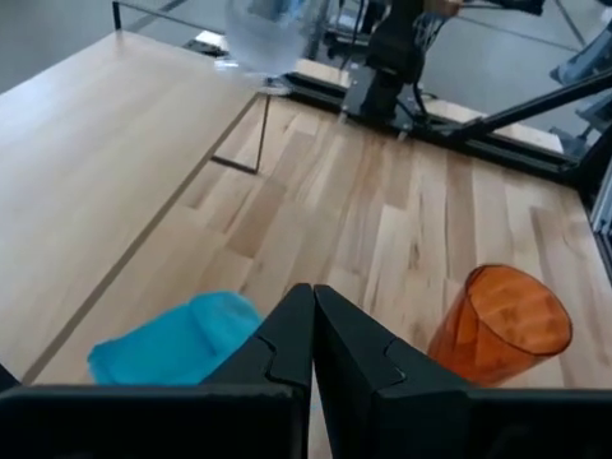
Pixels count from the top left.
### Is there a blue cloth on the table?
Yes, there is.

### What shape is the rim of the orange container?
The rim of the orange container is round.

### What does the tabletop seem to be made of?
The tabletop seems to be made of wood.

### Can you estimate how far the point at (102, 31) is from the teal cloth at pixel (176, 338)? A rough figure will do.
around 2850mm

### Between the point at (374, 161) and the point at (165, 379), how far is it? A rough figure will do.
around 455mm

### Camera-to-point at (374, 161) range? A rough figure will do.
around 657mm

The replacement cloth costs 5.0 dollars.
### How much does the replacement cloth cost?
5.0 dollars

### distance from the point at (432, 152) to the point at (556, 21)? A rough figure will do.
around 4367mm

